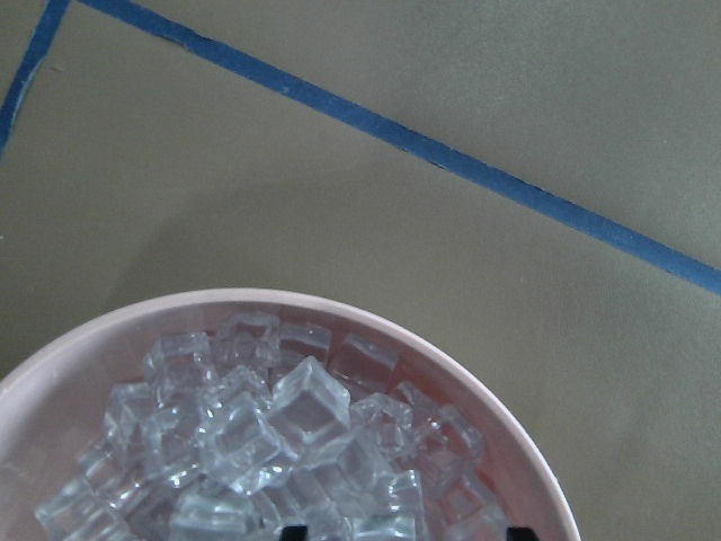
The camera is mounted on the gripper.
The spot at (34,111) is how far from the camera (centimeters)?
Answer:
24 cm
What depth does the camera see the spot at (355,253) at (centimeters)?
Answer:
24 cm
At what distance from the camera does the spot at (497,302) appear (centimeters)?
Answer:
24 cm
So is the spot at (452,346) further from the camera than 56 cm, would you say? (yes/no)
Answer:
no
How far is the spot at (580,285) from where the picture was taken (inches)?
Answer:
9 in
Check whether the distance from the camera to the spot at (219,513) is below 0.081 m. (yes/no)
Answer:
no
